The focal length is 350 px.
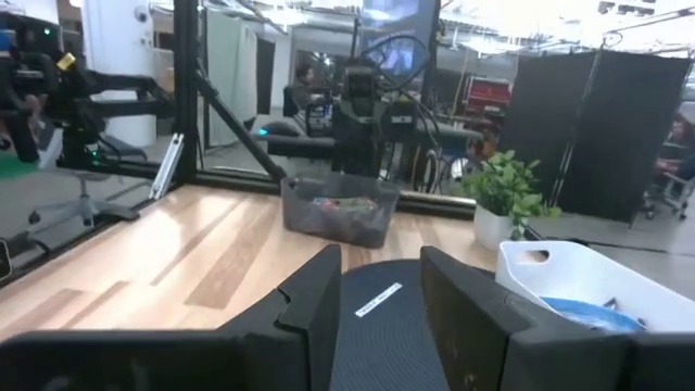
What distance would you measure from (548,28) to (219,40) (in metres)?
3.756

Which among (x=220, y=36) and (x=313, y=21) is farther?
(x=313, y=21)

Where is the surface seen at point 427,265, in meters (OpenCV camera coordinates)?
(0.022, 0.019, 0.099)

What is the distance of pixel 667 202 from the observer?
401.9 centimetres

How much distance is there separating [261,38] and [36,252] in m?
4.375

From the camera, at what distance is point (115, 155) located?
2.620ft

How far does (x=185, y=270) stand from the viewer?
44.5 centimetres

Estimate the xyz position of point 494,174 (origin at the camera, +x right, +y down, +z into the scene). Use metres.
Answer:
(0.252, -0.041, 0.609)

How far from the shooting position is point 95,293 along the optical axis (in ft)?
1.244

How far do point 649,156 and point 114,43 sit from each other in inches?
207.38

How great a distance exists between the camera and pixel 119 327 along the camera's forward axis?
33.6 centimetres

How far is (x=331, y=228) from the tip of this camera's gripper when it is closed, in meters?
0.473

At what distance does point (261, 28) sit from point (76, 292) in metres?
4.465

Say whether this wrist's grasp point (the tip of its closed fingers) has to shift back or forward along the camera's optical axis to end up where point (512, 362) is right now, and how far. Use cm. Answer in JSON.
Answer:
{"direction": "back", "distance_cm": 5.1}

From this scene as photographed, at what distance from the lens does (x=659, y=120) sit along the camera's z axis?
344.0 centimetres

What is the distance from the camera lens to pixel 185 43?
68.0 centimetres

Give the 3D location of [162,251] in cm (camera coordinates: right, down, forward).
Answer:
(-25.8, 7.4, 48.5)

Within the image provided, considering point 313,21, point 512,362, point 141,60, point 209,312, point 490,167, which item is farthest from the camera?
point 313,21

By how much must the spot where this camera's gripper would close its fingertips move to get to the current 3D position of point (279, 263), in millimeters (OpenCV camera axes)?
(-108, 73, 384)

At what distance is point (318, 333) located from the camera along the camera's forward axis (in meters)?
0.068

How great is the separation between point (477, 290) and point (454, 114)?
469.3 cm

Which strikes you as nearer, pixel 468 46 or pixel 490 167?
pixel 490 167

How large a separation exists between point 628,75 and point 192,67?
416.6 cm

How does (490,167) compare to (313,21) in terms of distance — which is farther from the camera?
(313,21)

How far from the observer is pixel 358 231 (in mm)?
573

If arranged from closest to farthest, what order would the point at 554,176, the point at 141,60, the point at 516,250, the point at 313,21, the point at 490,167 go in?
the point at 516,250
the point at 490,167
the point at 141,60
the point at 554,176
the point at 313,21

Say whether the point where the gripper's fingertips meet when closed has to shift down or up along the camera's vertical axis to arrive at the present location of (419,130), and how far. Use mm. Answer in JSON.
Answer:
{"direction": "up", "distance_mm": 137}
